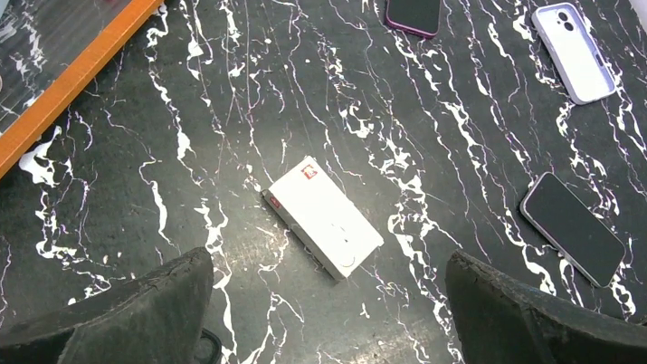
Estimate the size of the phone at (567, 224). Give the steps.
True span ≈ 14.9 cm
Opposite edges: (531, 188), (614, 271)
Span in the image = √((614 − 531)² + (271 − 188)²) = 117 px
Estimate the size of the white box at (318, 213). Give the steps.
True span ≈ 10.9 cm
Opposite edges: (284, 175), (361, 261)
Span in the image = √((361 − 284)² + (261 − 175)²) = 115 px
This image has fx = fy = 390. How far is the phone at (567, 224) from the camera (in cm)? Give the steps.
Distance from the camera = focal length × true span ÷ span in the image = 390 × 14.9 ÷ 117 = 49.7 cm
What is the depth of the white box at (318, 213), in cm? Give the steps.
Distance from the camera = focal length × true span ÷ span in the image = 390 × 10.9 ÷ 115 = 37.0 cm
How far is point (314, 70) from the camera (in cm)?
44.4
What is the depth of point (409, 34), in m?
0.491
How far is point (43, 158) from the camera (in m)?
0.351
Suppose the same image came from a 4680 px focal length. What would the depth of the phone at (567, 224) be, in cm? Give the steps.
Distance from the camera = focal length × true span ÷ span in the image = 4680 × 14.9 ÷ 117 = 596.0 cm
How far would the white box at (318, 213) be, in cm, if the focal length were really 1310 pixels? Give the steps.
Distance from the camera = focal length × true span ÷ span in the image = 1310 × 10.9 ÷ 115 = 124.2 cm
